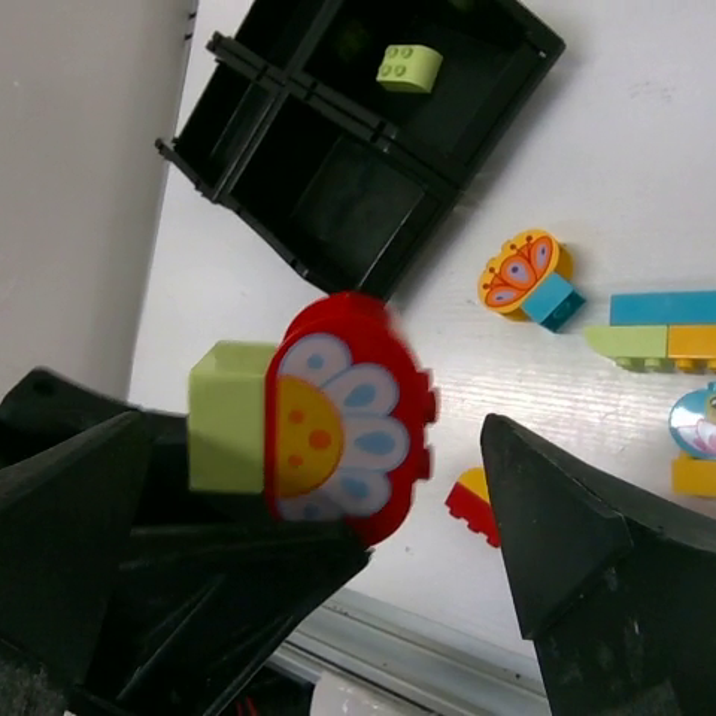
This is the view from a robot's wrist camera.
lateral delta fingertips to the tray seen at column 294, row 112 Left: 3.2 cm.
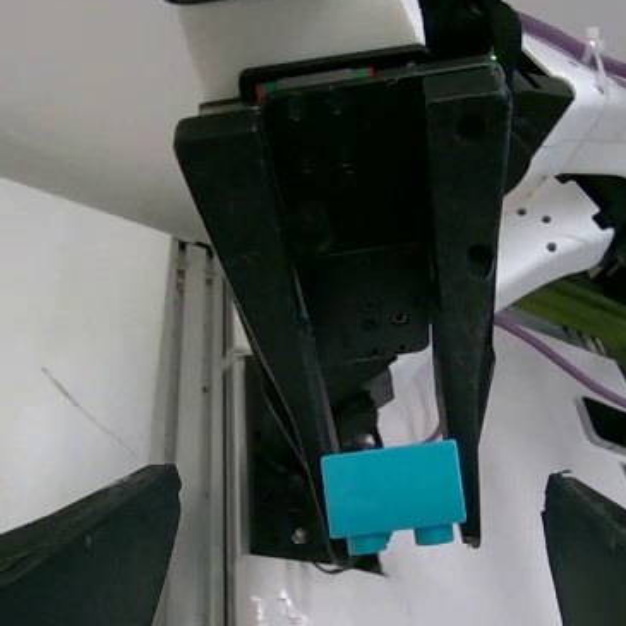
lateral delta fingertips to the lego Right: 0.7 cm.
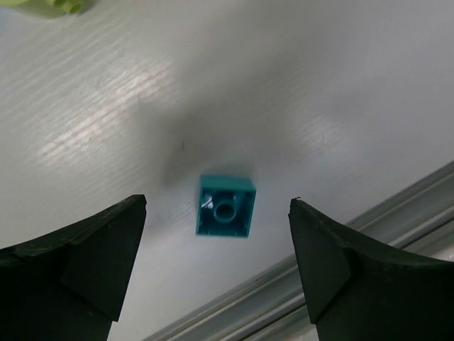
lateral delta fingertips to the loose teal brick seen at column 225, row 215 Right: 0.5 cm.
